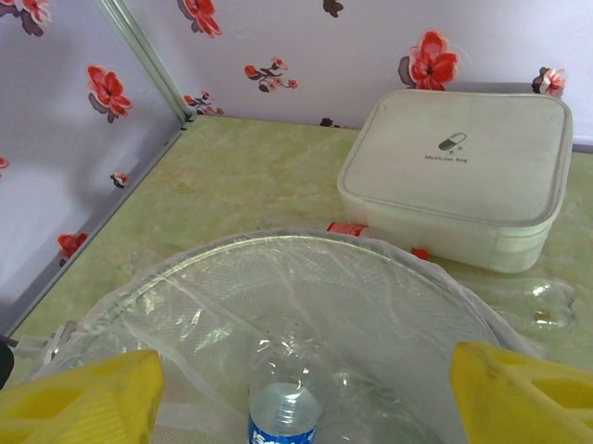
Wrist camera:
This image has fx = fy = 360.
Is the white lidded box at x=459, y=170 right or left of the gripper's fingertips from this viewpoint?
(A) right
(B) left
A
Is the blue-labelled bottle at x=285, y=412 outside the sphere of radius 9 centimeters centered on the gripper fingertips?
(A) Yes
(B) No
A
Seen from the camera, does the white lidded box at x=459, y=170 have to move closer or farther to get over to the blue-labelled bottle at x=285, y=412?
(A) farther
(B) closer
B
